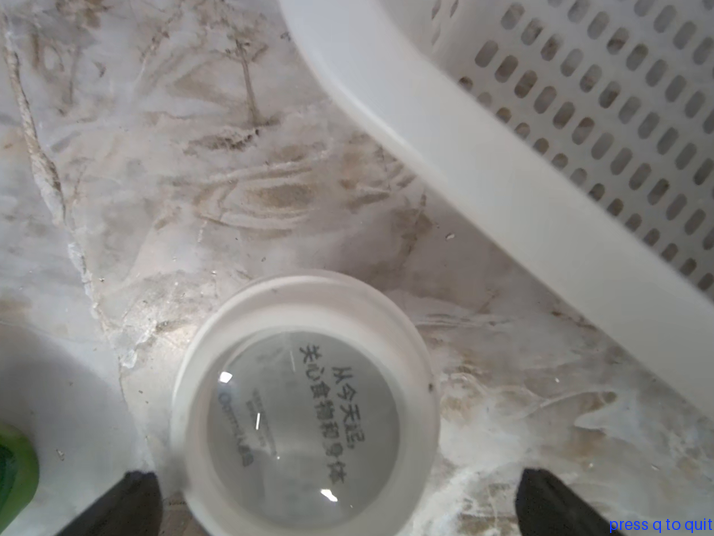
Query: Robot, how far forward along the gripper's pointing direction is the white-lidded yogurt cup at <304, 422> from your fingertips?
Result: 1.4 cm
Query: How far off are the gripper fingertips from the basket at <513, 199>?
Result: 7.6 cm
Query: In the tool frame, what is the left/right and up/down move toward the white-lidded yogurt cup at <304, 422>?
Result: left: 1.1 cm, up: 0.7 cm
